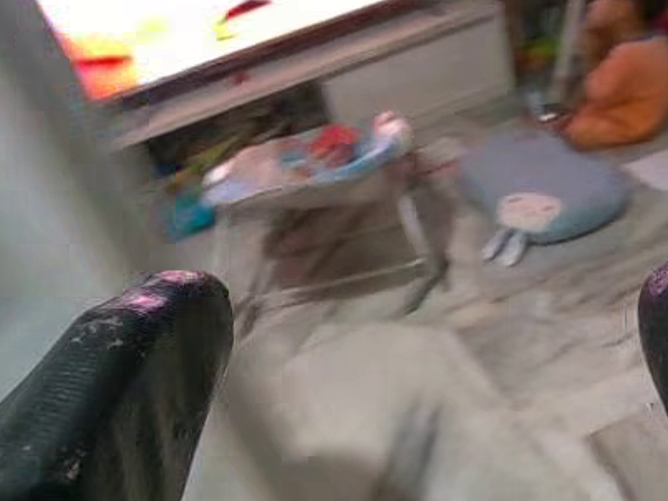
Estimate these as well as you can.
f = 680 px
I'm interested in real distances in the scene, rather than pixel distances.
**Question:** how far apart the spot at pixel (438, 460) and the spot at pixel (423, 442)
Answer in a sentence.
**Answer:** Going straight from the spot at pixel (438, 460) to the spot at pixel (423, 442) covers 4.5cm.

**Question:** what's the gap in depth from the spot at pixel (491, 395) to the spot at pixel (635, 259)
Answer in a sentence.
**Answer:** The offset in depth of the spot at pixel (635, 259) relative to the spot at pixel (491, 395) is 17.8cm.

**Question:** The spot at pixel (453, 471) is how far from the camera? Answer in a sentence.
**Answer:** The distance from the camera to the spot at pixel (453, 471) is 101.0cm.

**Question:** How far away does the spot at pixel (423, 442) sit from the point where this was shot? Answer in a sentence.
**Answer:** Measured from the camera, the spot at pixel (423, 442) is 107.3cm away.

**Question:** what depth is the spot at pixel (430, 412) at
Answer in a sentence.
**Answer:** The spot at pixel (430, 412) lies at roughly 112.2cm from the camera.

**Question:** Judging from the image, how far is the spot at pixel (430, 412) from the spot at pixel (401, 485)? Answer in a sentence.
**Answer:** distance from the spot at pixel (430, 412) to the spot at pixel (401, 485) is roughly 14.7cm

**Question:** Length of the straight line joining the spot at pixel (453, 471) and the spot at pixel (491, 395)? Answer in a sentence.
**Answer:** Measured in 3D, the distance from the spot at pixel (453, 471) to the spot at pixel (491, 395) is 16.0cm.

